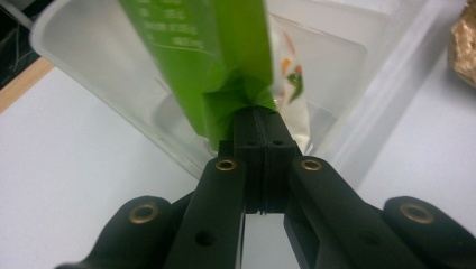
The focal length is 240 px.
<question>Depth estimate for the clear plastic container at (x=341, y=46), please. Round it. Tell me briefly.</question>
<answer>Approximately 19 cm.</answer>
